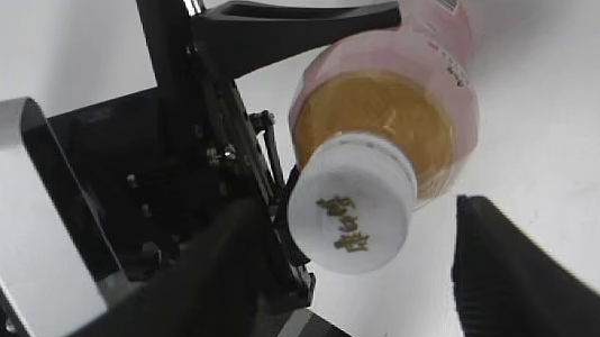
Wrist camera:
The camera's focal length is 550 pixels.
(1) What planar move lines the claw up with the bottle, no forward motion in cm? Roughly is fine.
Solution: Right by 1 centimeter; up by 1 centimeter.
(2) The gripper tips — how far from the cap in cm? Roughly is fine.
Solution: ~1 centimeter.
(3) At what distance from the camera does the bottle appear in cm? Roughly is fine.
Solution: ~16 centimeters.
